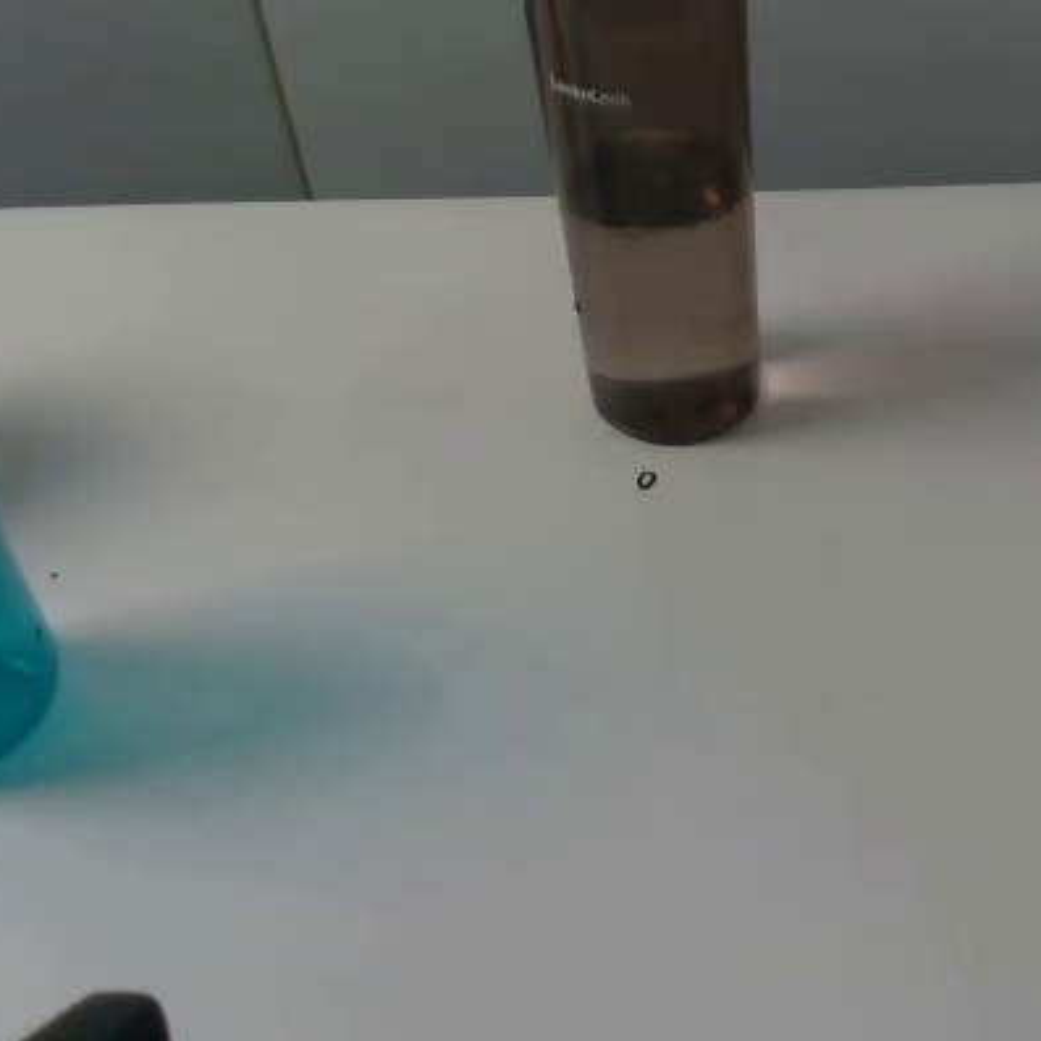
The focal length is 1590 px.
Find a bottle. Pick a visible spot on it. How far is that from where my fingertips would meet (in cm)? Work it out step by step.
Where the fingertips would meet: pixel (775, 1031), depth ≈ 12.0 cm
Bottle: pixel (641, 77), depth ≈ 42.3 cm
Forward = object depth − fingertip depth = 42.3 − 12.0 = 30.3 cm
Right of the fingertips ≈ -2.9 cm
Down from the fingertips ≈ -17.6 cm
Total distance = √(forward² + right² + down²) = √(30.3² + (-2.9)² + (-17.6)²) = 35.2 cm
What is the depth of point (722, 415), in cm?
51.6
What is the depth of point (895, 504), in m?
0.49
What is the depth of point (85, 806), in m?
0.42
